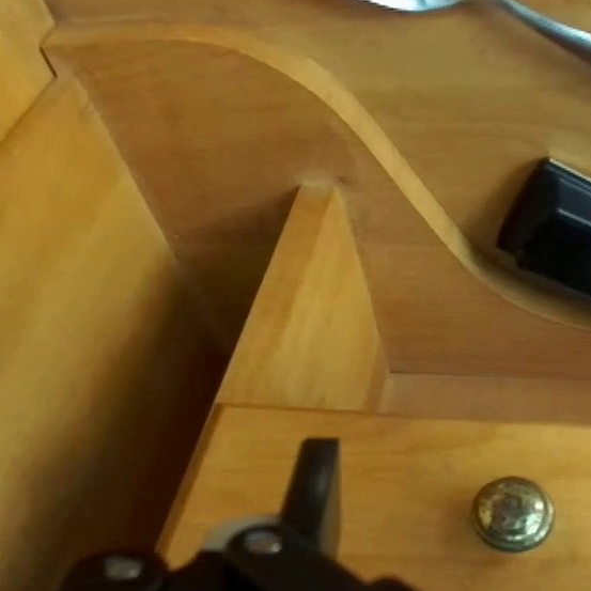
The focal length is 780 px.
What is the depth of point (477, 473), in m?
0.23
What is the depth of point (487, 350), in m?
0.43
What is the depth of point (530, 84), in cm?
32.1
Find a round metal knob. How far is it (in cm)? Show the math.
Position in the image: (514, 510)
Opposite edges: (471, 514), (553, 514)
Apparent span = 553 − 471 = 82 px
Actual span ≈ 2.2 cm
Distance from the camera = focal length × actual span / apparent span = 780 × 2.2 / 82 = 20.9 cm
